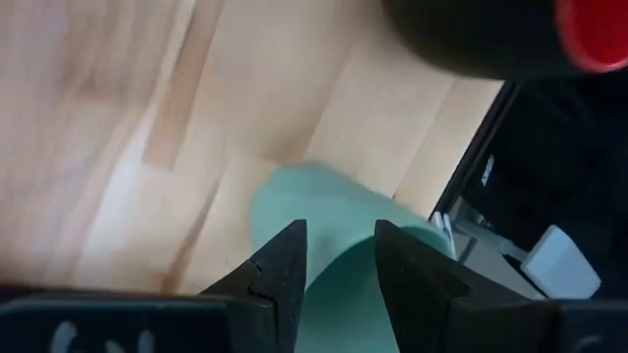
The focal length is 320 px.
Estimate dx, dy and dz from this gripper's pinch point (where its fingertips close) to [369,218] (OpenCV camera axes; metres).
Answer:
(0.012, -0.003, 0.022)

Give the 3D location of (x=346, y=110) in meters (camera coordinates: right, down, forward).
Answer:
(0.019, -0.044, 0.203)

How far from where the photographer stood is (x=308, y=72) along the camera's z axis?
18.3cm

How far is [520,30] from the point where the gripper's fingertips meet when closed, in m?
0.098

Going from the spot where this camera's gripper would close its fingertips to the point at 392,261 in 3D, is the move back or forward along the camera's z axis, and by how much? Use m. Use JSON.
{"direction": "back", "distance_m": 0.024}

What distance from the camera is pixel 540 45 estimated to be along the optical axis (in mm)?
116

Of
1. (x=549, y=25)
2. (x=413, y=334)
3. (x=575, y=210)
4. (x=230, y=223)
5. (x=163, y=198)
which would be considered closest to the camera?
(x=413, y=334)

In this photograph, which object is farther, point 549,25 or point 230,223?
point 230,223

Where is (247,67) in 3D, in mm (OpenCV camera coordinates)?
(-36, -60, 168)

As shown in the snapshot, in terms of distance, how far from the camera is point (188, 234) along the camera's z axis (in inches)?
7.51

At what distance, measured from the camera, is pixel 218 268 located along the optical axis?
20.8 centimetres

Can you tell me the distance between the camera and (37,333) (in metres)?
0.035

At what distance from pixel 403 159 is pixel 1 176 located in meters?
0.230

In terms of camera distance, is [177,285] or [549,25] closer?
[549,25]

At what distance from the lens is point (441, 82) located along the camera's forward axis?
225 millimetres

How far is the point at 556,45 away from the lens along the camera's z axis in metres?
0.112

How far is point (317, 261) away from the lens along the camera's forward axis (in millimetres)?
126

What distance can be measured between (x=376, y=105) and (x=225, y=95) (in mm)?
98

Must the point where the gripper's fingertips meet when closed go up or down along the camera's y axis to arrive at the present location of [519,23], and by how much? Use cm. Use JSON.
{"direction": "up", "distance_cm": 7.5}

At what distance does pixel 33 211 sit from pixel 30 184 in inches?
0.55

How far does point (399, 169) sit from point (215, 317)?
0.725 feet

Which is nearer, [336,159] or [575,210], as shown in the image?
[336,159]

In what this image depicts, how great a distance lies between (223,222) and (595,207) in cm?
81.0

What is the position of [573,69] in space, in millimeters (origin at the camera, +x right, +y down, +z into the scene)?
(99, -42, 121)

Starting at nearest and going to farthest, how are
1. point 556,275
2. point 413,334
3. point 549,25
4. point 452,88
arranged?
point 413,334
point 549,25
point 452,88
point 556,275

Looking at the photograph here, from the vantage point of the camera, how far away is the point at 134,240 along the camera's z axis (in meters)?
0.178

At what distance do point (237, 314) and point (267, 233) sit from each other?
138mm
